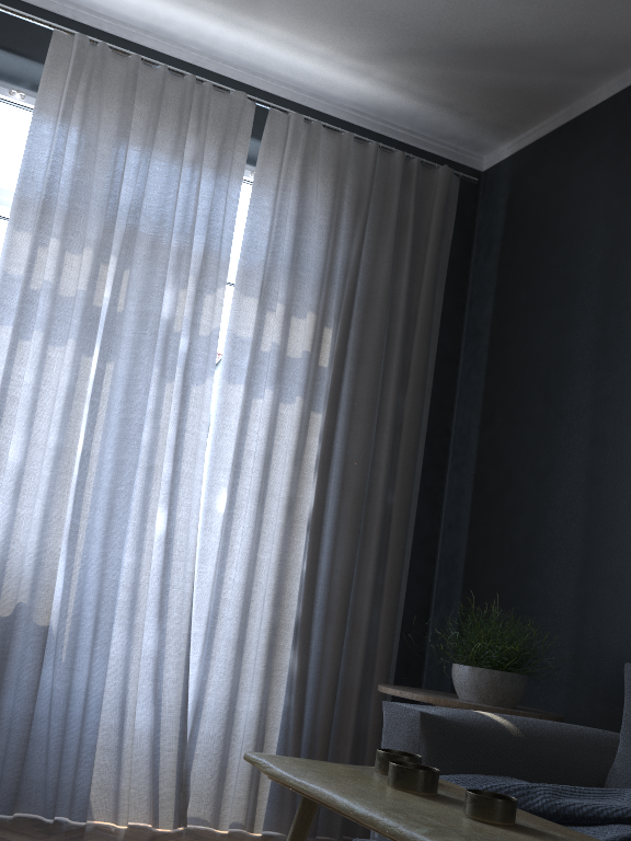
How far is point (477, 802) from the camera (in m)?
1.356
